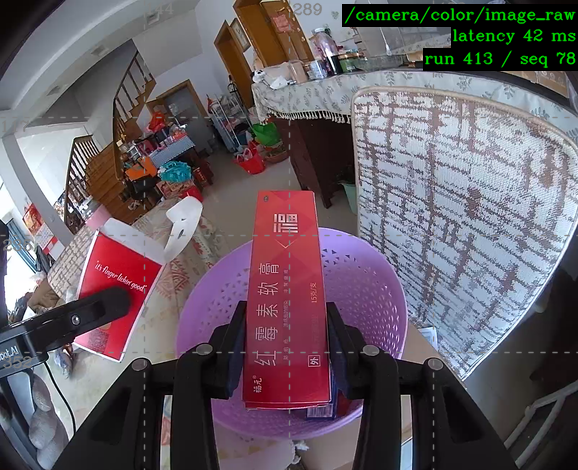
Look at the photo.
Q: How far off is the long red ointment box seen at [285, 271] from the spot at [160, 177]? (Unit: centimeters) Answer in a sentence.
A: The distance from the spot at [160, 177] to the long red ointment box seen at [285, 271] is 280.6 cm.
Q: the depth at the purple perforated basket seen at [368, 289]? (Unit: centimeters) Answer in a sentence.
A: The z-distance from the camera to the purple perforated basket seen at [368, 289] is 23.4 cm.
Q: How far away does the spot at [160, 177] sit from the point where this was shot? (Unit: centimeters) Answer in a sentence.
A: The distance from the camera to the spot at [160, 177] is 230.1 cm.
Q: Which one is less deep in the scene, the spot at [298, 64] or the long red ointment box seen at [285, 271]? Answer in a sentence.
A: Of the two, the spot at [298, 64] and the long red ointment box seen at [285, 271], the one nearest the camera is the long red ointment box seen at [285, 271].
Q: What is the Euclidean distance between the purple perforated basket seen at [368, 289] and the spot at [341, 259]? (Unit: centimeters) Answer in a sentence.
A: The actual distance between the purple perforated basket seen at [368, 289] and the spot at [341, 259] is close to 4.7 cm.
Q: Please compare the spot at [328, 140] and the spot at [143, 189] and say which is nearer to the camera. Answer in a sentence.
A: Weighing the spot at [328, 140] against the spot at [143, 189] for camera distance, the nearer is the spot at [328, 140].
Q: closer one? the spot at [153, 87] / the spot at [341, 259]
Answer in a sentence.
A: Depth-wise, of the spot at [153, 87] and the spot at [341, 259], the nearer is the spot at [341, 259].
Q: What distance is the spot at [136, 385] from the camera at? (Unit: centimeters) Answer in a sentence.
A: The estimated depth of the spot at [136, 385] from the camera is 5.2 cm.
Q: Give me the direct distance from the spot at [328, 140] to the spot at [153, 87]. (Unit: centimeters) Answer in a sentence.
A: The actual distance between the spot at [328, 140] and the spot at [153, 87] is close to 455.9 cm.
